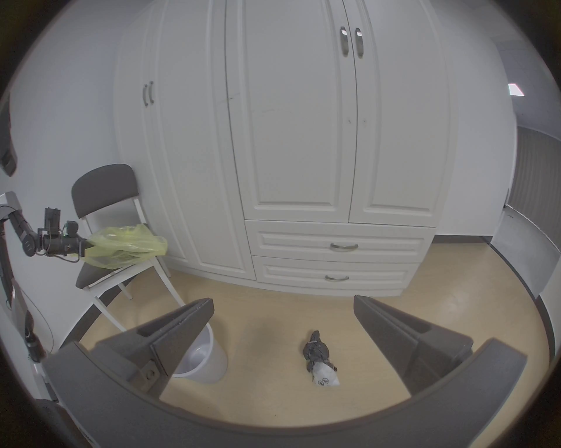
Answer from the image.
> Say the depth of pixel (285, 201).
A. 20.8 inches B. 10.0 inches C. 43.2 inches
A.
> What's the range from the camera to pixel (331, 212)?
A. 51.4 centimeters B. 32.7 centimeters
A.
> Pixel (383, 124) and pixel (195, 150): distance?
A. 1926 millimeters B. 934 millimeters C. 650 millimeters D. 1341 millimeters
C.
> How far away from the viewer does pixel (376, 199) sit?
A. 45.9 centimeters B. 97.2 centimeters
A.
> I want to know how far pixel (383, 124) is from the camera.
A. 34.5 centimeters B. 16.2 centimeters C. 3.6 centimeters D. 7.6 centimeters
A.
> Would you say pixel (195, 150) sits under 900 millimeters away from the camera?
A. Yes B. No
A.
